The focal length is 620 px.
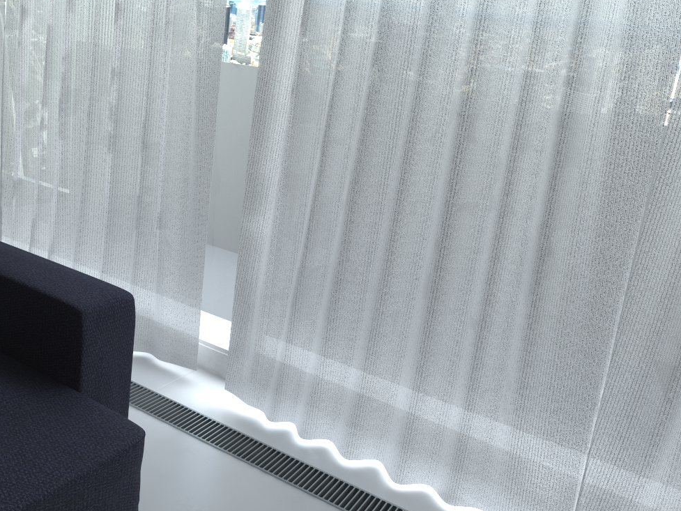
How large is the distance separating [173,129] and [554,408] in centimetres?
145

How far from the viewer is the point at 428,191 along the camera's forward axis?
1.68m

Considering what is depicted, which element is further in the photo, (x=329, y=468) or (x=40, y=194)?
(x=40, y=194)

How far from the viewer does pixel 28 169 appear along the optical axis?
2.48 m

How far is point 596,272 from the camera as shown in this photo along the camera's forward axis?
1.48 m

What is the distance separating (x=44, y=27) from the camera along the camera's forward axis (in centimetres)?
233

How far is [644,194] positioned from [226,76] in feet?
4.47

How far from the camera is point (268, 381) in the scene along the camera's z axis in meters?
2.03

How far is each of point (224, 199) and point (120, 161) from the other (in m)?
0.41

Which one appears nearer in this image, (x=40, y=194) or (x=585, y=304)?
(x=585, y=304)

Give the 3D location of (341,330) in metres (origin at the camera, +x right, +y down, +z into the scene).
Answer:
(0.00, 0.22, 1.84)

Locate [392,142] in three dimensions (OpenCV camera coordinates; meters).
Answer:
(0.14, -0.31, 1.68)

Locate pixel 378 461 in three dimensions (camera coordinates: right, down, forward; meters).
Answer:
(0.11, 0.62, 1.93)

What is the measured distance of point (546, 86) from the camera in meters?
1.47

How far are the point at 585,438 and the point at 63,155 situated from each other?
2.02m

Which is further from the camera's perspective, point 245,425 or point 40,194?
point 40,194

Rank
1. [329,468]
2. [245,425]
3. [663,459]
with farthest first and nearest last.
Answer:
[245,425], [329,468], [663,459]

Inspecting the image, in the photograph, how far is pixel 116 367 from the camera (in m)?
1.61

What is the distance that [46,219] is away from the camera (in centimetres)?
251

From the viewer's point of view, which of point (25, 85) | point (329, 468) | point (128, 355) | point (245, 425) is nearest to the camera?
point (128, 355)

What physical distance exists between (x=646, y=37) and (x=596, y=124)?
22 cm

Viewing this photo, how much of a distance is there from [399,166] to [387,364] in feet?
1.89

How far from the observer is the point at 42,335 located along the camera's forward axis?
61.2 inches
